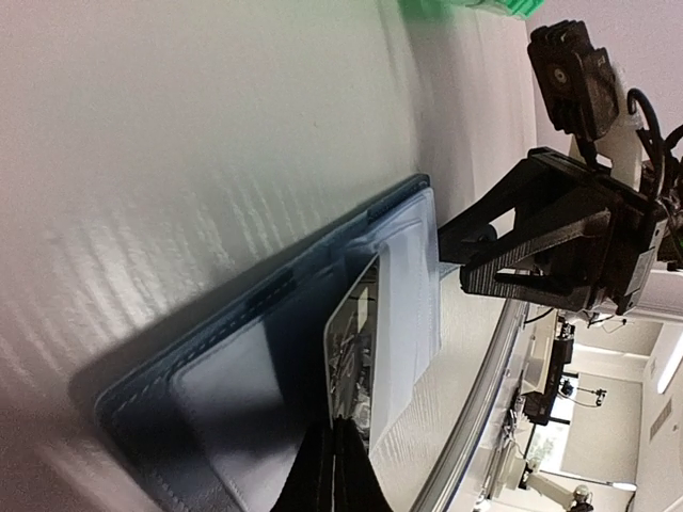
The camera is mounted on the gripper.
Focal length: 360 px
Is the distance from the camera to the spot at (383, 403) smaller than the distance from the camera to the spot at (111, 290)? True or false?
false

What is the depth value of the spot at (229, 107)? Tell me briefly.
Somewhere near 7.8 cm.

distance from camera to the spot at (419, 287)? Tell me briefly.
16.0 cm, roughly.

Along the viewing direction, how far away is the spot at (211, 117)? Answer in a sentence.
I'd estimate 7.5 cm.

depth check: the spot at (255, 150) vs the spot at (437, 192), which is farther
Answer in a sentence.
The spot at (437, 192) is further.

